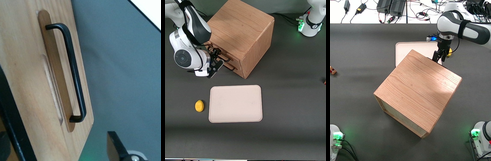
Depth reading at the handle near (3, 102)?
Answer:
Somewhere near 11.0 cm.
Need the closer of pixel (18, 13) and pixel (147, 135) to the camera.
Answer:
Pixel (18, 13) is closer to the camera.
Which is nearer to us in this shot, pixel (153, 74) or pixel (16, 50)?
Answer:
Pixel (16, 50) is nearer the lens.
Guess how far pixel (158, 84) is from the lens.
Answer:
35.2 cm.
How much further from the camera does pixel (107, 73) appear to be than pixel (120, 27)?
Answer:
Roughly 5.0 cm.
Distance from the handle near (3, 102) to pixel (16, 50)?
Answer:
That's roughly 8.1 cm.
